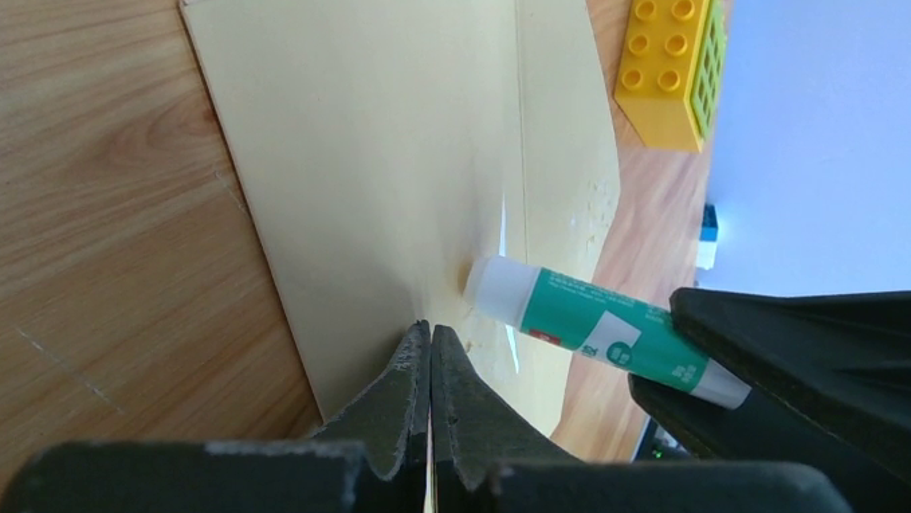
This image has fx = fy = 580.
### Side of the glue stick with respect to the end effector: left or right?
right

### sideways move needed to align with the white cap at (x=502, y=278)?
0.019 m right

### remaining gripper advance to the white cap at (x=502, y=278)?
0.017 m

